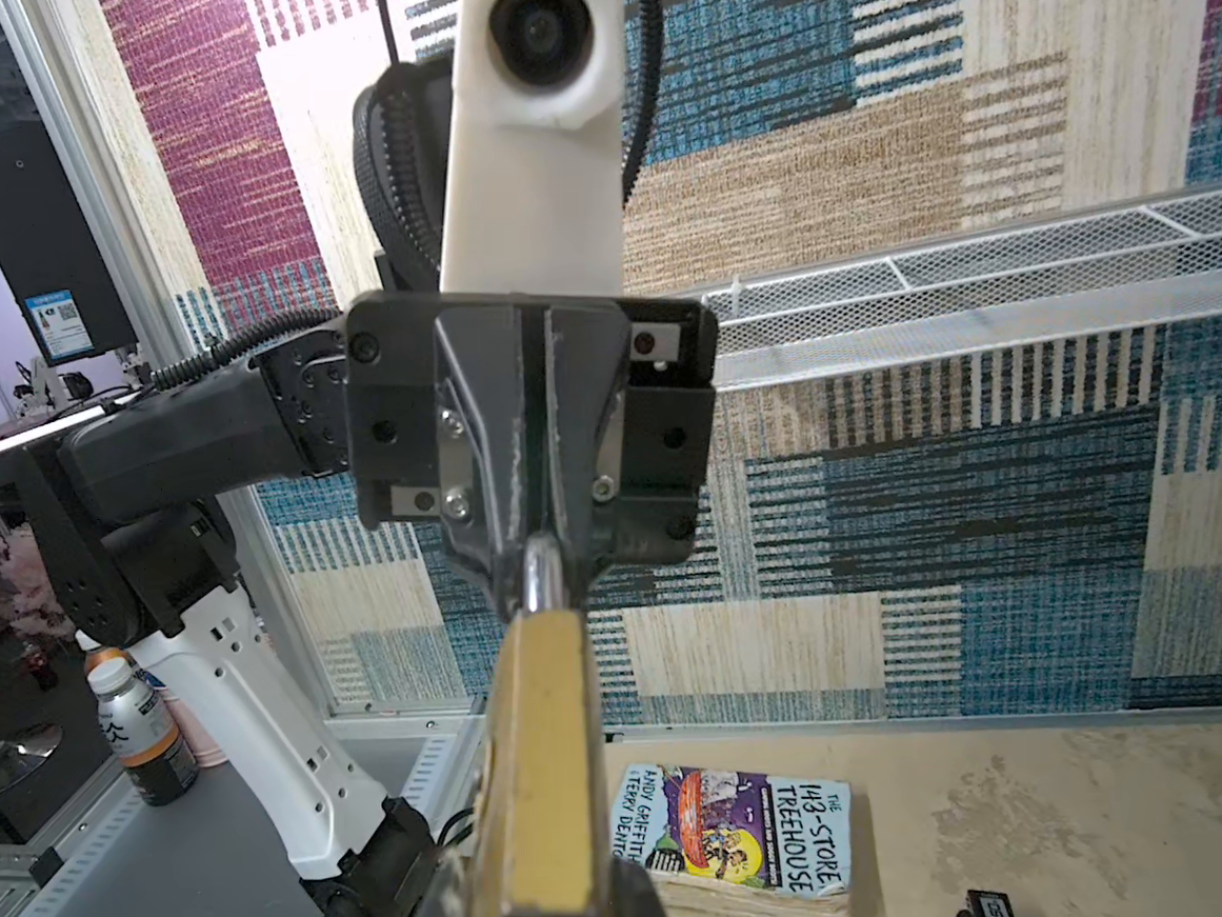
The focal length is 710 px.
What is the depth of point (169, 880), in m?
0.720
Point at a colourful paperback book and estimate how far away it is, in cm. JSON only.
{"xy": [743, 842], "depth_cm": 56.8}
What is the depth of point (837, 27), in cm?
51.1
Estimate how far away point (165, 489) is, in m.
0.364
